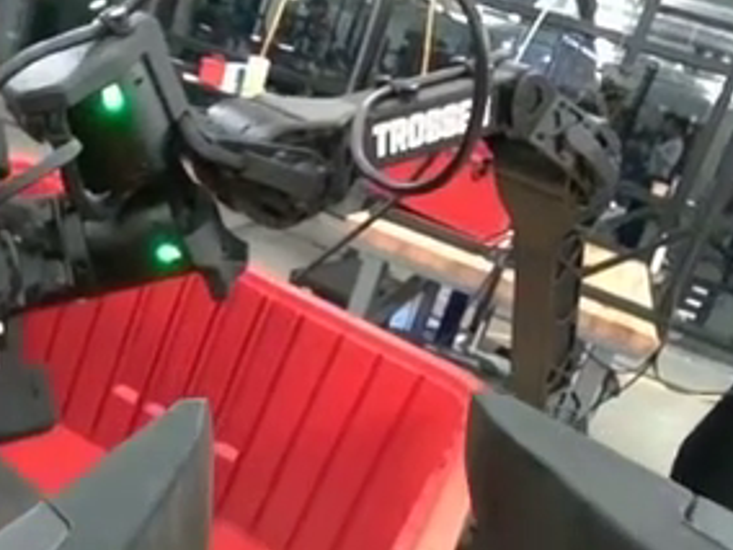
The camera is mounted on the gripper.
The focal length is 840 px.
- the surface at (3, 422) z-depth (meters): 0.403
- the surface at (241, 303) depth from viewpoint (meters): 0.625
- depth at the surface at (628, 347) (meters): 2.013
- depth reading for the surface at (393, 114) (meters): 0.485
